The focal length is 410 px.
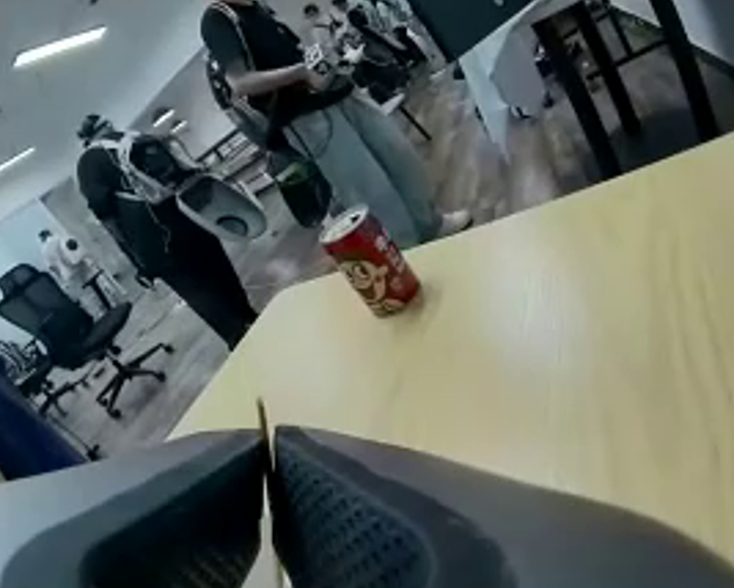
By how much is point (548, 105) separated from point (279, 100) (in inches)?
71.46

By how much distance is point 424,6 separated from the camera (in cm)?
83.5

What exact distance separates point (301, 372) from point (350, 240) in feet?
0.437

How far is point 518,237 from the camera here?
0.348 meters

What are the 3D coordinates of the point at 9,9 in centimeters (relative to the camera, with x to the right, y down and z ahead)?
(-364.6, -290.6, 266.0)

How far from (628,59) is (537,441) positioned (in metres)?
2.619

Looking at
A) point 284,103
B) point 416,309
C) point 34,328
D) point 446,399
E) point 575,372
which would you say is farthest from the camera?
point 34,328

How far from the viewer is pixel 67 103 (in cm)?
402.6

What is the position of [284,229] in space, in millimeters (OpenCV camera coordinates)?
(-717, -562, 3572)

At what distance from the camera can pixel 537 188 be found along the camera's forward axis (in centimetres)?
179.9

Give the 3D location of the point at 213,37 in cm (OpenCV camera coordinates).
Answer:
(-52.3, -91.1, 122.4)

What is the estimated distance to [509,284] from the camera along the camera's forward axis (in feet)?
1.027

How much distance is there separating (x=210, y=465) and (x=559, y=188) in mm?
1891

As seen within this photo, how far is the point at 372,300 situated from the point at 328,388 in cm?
8.3

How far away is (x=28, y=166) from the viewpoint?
4044mm

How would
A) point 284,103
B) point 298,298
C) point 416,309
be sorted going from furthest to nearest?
point 284,103, point 298,298, point 416,309

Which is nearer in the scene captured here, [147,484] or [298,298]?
[147,484]

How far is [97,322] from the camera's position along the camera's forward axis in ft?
8.230

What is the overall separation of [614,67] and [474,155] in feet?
3.387

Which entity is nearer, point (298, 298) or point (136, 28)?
point (298, 298)

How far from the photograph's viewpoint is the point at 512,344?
0.270m

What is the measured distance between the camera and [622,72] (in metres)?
2.058

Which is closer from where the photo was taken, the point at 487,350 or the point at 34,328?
the point at 487,350
